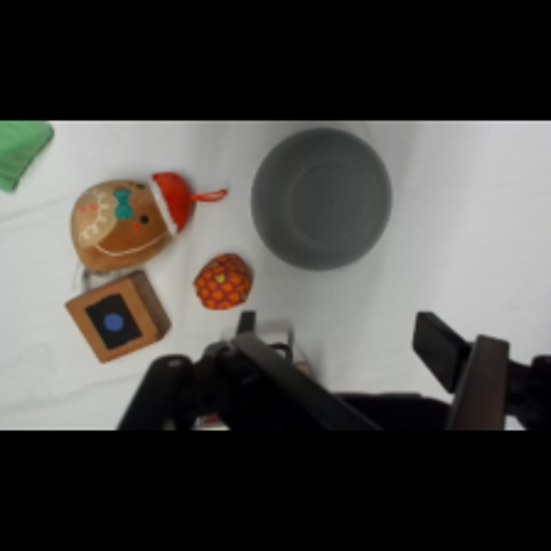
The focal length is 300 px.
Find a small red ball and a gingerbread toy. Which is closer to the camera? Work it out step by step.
Small red ball: pixel (222, 281), depth ≈ 34.4 cm
Gingerbread toy: pixel (124, 222), depth ≈ 29.9 cm
Comparison: 29.9 < 34.4
Closer to the camera: gingerbread toy
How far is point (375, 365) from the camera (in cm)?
43.1
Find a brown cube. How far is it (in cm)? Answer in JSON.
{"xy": [116, 316], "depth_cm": 36.2}
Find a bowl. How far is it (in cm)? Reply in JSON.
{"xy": [323, 198], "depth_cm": 32.0}
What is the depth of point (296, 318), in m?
0.41
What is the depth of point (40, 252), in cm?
37.5
